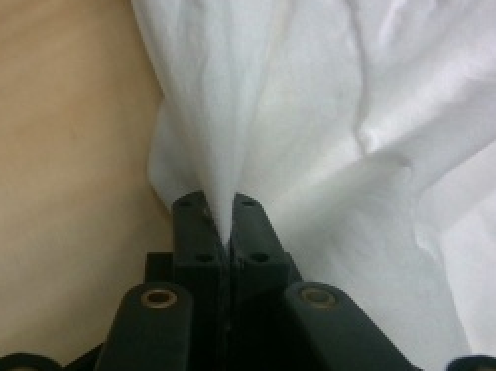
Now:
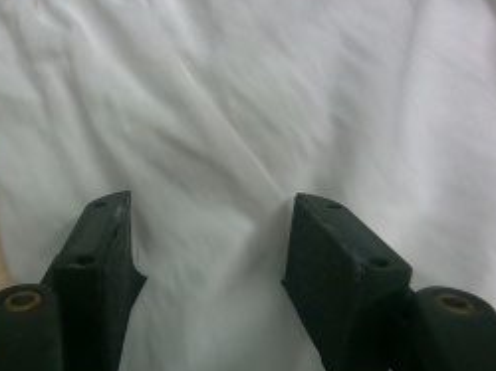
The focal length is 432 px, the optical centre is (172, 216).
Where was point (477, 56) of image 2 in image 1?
out of view
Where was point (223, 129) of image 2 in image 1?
out of view
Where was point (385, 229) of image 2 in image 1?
out of view
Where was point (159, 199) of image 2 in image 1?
out of view
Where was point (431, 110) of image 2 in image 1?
out of view
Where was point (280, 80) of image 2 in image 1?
out of view
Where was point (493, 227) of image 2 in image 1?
out of view
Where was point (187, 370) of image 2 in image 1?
out of view
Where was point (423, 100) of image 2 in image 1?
out of view
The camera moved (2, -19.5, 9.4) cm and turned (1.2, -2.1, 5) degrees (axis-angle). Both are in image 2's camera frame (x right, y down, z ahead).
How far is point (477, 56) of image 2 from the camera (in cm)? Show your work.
In image 1: out of view, so can't triangulate
Estimated depth ≈ 13.7 cm
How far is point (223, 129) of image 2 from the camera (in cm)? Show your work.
In image 1: out of view, so can't triangulate
Estimated depth ≈ 11.3 cm
